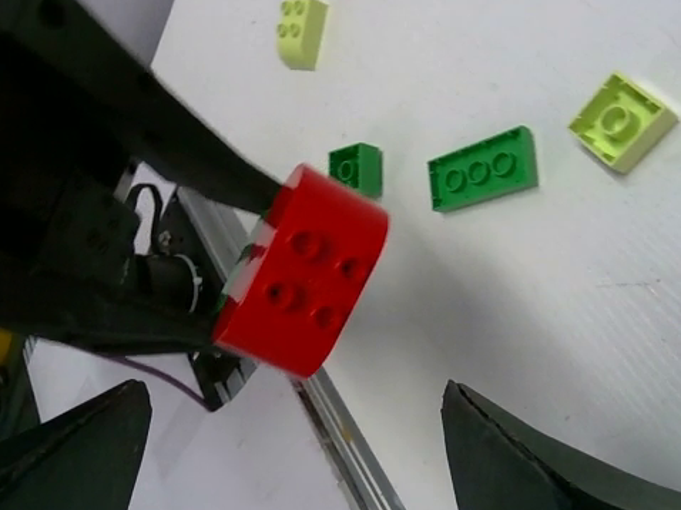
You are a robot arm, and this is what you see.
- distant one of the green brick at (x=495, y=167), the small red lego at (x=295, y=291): green brick
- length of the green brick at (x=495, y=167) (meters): 0.065
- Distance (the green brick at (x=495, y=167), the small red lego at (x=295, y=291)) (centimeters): 20.1
